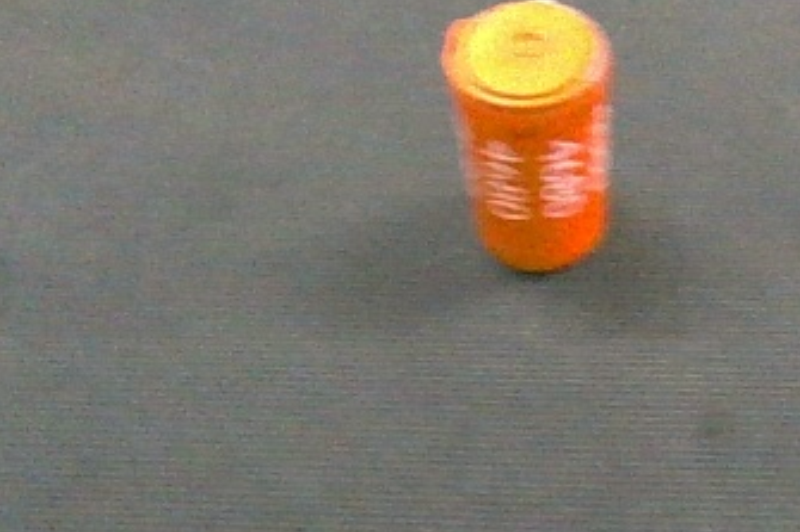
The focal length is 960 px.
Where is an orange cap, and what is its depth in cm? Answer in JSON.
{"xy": [528, 134], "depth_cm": 25.5}
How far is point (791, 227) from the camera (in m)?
0.316
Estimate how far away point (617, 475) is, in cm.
27.8
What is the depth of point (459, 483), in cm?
28.1
